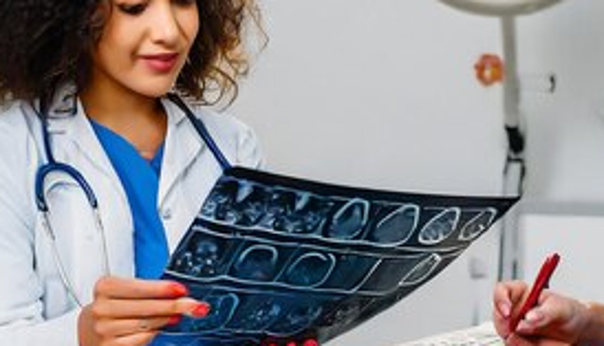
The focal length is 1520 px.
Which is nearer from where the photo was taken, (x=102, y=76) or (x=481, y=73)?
(x=102, y=76)

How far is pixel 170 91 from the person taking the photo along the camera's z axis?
1.76 m

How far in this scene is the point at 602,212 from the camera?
2.69 metres

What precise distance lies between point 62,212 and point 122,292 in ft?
0.97

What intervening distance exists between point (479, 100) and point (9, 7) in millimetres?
1536

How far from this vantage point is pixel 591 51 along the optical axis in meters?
2.93

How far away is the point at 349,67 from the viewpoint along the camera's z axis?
3259 mm

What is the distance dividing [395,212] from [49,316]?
1.50 ft

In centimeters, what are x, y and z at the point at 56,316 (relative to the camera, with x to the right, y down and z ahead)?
(-25, 15, 158)

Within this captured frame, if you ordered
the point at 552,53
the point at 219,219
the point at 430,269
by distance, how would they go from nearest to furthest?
1. the point at 219,219
2. the point at 430,269
3. the point at 552,53

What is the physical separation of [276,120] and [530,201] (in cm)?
72

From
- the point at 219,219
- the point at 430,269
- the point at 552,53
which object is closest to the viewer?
the point at 219,219

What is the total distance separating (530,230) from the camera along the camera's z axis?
2741mm

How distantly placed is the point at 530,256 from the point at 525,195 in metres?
0.27

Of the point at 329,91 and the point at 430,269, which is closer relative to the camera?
the point at 430,269

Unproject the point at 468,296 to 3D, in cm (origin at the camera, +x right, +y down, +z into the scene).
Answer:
(34, 25, 311)

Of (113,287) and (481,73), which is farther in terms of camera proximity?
(481,73)

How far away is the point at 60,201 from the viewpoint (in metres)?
1.58

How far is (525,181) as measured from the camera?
2.97 m

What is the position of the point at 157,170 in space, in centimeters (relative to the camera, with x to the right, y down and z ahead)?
(-16, 0, 167)

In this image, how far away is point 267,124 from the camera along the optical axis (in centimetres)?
339

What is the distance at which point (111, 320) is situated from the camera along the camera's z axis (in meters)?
1.31

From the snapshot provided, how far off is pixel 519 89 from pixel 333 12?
60cm
